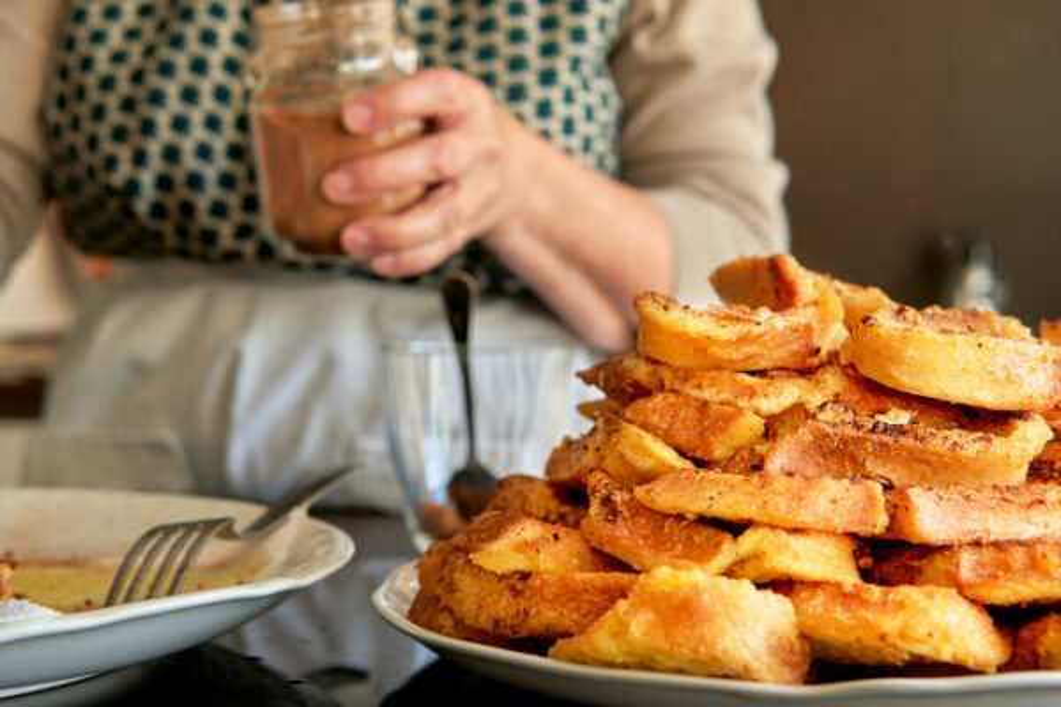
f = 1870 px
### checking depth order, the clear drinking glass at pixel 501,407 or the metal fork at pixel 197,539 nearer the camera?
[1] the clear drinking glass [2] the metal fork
2

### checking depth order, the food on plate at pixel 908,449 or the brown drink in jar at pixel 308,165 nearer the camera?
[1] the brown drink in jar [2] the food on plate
2

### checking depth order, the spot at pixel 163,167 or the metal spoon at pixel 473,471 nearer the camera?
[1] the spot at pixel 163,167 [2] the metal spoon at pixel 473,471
2

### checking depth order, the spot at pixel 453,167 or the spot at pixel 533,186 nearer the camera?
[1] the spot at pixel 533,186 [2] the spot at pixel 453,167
2

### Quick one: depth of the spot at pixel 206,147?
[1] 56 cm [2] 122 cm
2

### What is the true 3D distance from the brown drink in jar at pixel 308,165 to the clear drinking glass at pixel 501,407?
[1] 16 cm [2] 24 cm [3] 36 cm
1

